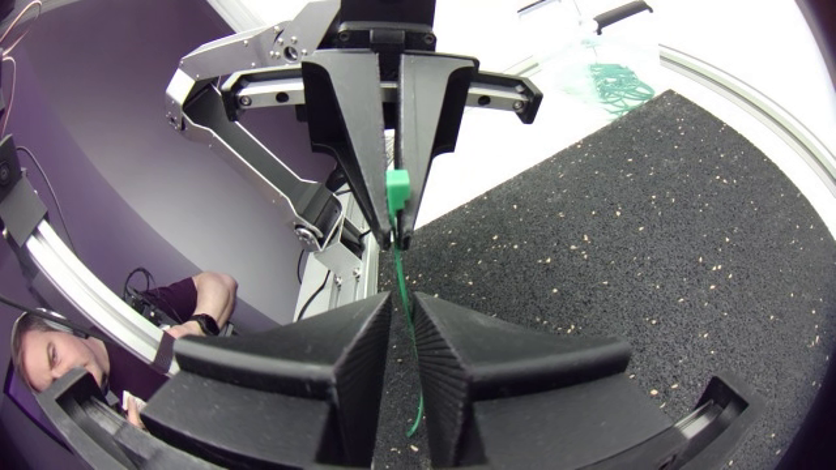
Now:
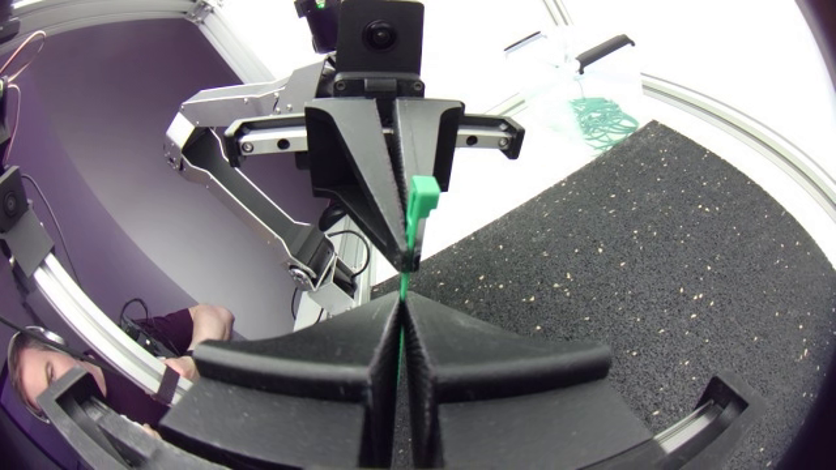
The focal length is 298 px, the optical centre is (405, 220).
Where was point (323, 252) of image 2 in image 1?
[330, 211]
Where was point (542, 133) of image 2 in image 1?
[557, 96]
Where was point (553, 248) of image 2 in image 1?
[569, 209]
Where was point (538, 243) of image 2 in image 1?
[554, 204]
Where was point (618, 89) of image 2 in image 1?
[633, 58]
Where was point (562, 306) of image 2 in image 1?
[579, 268]
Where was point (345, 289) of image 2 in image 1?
[353, 249]
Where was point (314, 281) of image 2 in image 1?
[320, 241]
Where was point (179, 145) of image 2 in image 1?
[179, 102]
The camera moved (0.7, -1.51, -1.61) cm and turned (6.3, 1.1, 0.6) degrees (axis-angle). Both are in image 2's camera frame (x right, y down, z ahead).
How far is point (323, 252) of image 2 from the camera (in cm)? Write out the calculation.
Same point in image 1: (330, 211)
Lens distortion: small
Without the rotation = (330, 211) rotated by (-6.3, -1.1, -0.6) degrees = (324, 245)
Shift in y = 245 - 252 = -7 px, too small to triangulate
Estimated depth: about 44.1 cm
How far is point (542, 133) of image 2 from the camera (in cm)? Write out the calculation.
Same point in image 1: (557, 96)
Lens distortion: too large to triangulate
Estimated depth: about 55.7 cm
